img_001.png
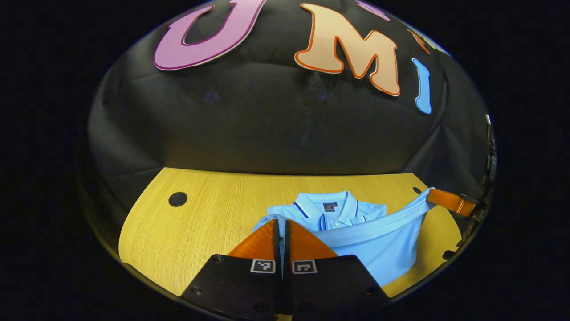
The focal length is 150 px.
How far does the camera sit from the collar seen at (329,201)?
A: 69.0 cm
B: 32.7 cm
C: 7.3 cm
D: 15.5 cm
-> B
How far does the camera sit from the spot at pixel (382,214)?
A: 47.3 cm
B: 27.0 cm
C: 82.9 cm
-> B
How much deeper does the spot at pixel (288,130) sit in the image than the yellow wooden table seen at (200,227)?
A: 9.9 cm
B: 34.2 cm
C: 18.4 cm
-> A
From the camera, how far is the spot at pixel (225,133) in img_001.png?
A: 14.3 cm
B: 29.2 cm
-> B
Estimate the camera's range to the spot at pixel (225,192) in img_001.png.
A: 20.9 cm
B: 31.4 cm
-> B
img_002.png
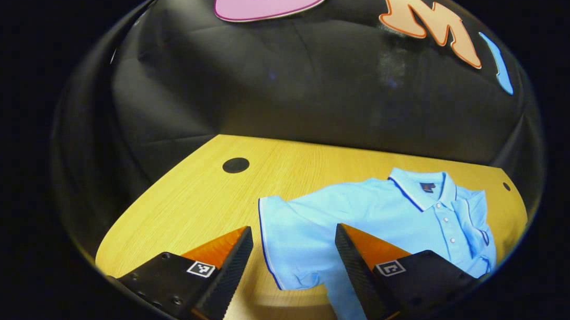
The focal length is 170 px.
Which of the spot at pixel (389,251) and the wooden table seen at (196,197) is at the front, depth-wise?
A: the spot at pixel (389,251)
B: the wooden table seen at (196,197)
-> A
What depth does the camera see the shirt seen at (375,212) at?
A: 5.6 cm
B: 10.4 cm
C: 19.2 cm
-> C
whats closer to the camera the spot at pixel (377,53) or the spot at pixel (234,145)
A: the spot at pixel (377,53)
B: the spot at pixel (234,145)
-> A
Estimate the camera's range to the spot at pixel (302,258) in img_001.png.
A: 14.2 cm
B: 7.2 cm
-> B
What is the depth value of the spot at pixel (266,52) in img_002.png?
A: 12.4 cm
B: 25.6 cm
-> B
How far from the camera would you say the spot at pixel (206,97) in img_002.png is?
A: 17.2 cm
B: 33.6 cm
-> B
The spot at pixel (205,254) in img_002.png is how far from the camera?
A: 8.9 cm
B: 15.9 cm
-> A
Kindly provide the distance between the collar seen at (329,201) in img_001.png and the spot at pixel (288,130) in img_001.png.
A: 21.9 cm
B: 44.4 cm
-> A
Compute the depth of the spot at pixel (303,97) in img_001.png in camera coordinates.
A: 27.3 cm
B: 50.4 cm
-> A
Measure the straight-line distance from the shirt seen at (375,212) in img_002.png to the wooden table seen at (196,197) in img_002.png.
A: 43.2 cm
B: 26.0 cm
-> B
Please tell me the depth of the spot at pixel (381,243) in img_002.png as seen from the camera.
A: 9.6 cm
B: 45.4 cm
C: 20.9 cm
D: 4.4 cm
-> A
